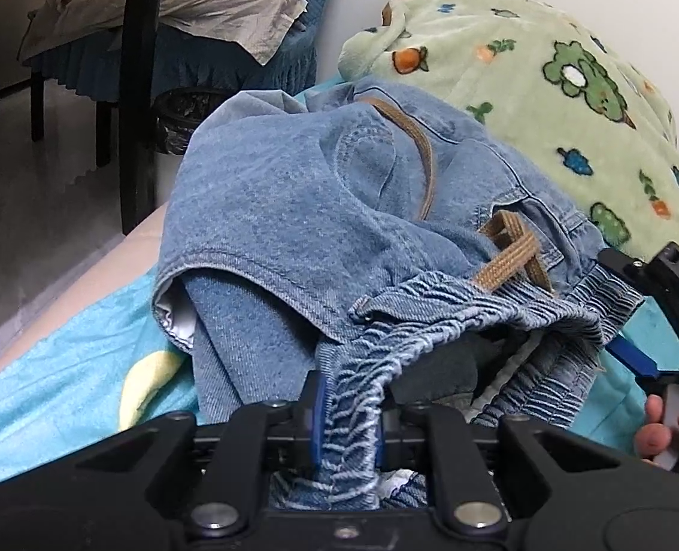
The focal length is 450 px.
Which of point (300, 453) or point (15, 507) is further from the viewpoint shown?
point (300, 453)

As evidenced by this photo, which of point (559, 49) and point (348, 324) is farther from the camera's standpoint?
point (559, 49)

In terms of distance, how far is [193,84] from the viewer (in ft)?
2.941

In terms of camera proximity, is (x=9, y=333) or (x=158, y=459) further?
(x=9, y=333)

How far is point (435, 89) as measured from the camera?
2.021 feet

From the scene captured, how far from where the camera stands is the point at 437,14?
0.717 meters

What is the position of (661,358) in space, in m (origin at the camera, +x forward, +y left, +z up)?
(0.403, -0.365, -0.094)

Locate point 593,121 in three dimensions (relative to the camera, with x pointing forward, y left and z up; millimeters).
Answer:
(591, -398, 244)

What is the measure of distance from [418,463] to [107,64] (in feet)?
3.559

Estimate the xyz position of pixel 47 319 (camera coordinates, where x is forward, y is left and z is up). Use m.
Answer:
(0.261, 0.203, -0.030)

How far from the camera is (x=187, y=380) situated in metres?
0.224

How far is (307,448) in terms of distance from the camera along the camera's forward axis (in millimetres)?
95

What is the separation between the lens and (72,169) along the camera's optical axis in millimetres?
1011

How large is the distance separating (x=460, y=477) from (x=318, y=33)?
1.306m

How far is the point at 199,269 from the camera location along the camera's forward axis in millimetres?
179

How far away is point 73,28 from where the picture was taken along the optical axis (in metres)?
0.738

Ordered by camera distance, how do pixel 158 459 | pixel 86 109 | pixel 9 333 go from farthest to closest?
pixel 86 109 → pixel 9 333 → pixel 158 459

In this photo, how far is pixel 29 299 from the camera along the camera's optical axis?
2.258 feet

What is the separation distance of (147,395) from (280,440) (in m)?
0.139

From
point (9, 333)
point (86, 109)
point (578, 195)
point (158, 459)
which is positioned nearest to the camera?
point (158, 459)

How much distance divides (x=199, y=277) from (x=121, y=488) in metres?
0.124

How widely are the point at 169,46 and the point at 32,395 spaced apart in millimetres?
863

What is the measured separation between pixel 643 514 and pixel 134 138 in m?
0.857
